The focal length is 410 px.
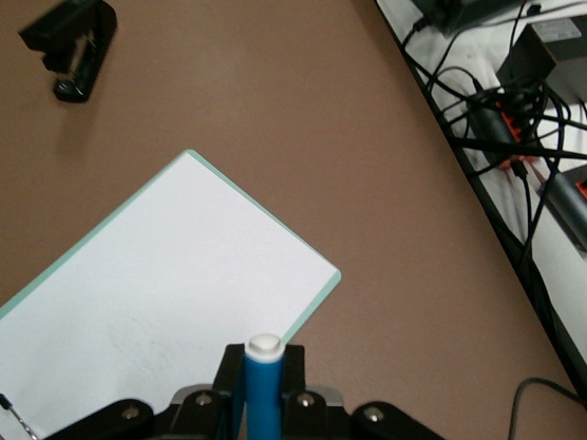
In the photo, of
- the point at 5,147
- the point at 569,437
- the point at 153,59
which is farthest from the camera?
the point at 153,59

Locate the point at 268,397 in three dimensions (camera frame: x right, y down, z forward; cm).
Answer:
(-0.9, 6.4, 14.6)

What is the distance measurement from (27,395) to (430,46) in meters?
0.60

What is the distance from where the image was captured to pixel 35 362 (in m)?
0.36

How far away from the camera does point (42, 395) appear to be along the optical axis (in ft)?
1.15

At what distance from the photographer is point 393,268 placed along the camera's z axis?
41.6cm

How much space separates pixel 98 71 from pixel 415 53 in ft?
1.32

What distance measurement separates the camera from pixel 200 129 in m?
0.47

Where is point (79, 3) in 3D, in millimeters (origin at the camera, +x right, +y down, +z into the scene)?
(-241, -244, 459)

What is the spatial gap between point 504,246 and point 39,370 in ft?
1.55

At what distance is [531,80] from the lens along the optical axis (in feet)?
1.46

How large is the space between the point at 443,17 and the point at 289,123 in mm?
265

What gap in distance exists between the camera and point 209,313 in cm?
38.6

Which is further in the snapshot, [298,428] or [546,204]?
[546,204]

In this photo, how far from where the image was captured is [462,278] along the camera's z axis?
1.365ft

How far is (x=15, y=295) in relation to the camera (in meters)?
0.38

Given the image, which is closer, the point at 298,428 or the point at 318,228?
the point at 298,428

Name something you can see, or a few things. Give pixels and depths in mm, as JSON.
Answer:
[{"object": "blue marker", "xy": [265, 405], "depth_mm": 147}]
